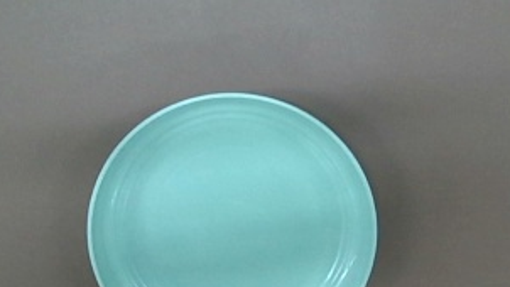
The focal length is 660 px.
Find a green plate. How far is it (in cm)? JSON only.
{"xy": [233, 228], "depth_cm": 46.9}
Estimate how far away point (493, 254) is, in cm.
48.2
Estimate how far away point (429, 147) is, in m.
0.46
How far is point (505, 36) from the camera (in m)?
0.44
